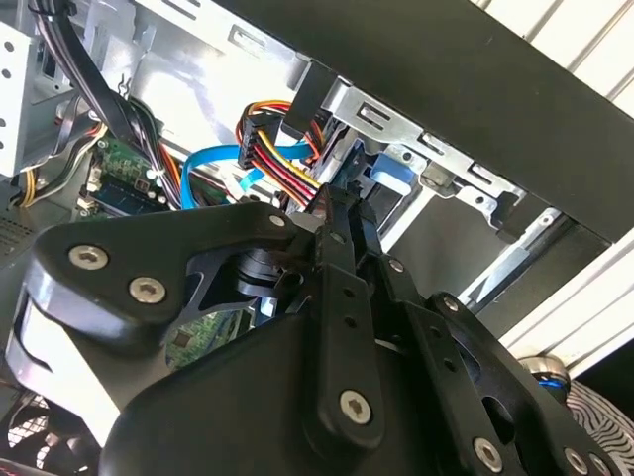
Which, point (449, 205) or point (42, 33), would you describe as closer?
point (42, 33)

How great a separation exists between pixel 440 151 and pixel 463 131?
0.011 m

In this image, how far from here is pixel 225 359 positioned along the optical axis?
0.072 m

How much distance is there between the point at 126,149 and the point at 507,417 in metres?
0.313

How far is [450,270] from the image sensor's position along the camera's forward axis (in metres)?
0.207

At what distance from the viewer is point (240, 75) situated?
29.2 cm

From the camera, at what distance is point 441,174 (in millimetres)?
163

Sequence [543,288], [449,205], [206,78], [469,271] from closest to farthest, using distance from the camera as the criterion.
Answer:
[543,288], [469,271], [449,205], [206,78]

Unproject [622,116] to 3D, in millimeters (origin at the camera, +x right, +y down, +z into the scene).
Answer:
(98, -38, 123)

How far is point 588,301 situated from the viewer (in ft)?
1.239

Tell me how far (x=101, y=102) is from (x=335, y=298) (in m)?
0.163

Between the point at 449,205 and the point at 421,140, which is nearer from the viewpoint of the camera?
the point at 421,140

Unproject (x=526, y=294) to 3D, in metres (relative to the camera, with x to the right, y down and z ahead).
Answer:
(0.088, 0.025, 0.162)

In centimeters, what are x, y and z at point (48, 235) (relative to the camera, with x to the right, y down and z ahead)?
(-5.0, 0.0, 7.2)

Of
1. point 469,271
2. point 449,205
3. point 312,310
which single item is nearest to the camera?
point 312,310

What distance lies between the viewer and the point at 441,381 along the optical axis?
8.1 cm

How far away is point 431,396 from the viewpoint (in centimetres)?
7.9

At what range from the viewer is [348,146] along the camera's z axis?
0.547 feet

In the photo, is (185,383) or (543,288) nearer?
(185,383)

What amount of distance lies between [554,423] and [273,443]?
0.068m

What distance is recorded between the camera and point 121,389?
0.065 meters

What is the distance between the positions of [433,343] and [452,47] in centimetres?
8.6
